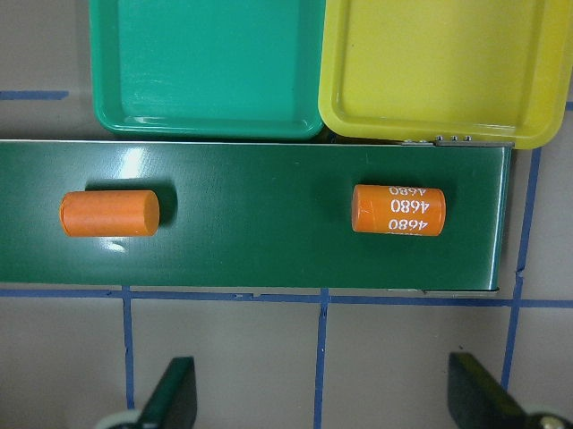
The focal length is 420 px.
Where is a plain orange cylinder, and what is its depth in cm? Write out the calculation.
Pixel: (90, 214)
Opposite edges: (59, 213), (158, 213)
Apparent size = 158 − 59 = 99 px
Physical size ≈ 9.0 cm
Depth = focal length × physical size ÷ apparent size = 420 × 9.0 ÷ 99 = 38.2 cm
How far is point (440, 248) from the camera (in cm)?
43.0
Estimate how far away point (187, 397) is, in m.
0.135
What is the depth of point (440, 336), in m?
0.522
